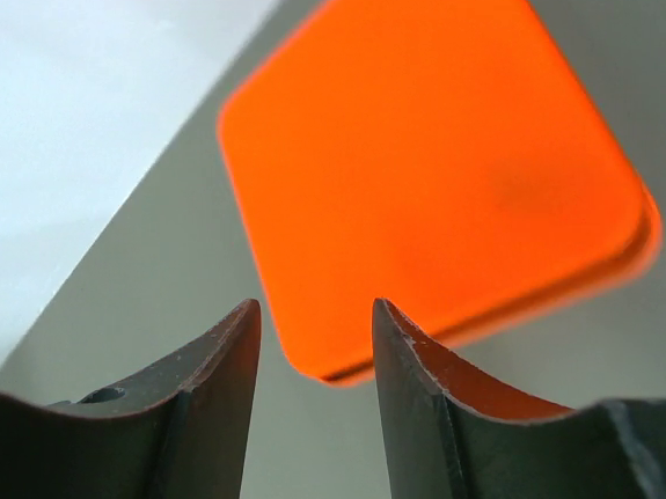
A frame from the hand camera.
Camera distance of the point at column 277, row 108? ~26.2 cm
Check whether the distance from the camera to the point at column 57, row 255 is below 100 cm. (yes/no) yes
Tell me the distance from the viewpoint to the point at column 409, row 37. ~21.5 cm
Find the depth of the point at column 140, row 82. ~35.7 cm
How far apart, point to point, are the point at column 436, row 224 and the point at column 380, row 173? ~3.8 cm
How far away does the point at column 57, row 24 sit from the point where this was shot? ~28.8 cm
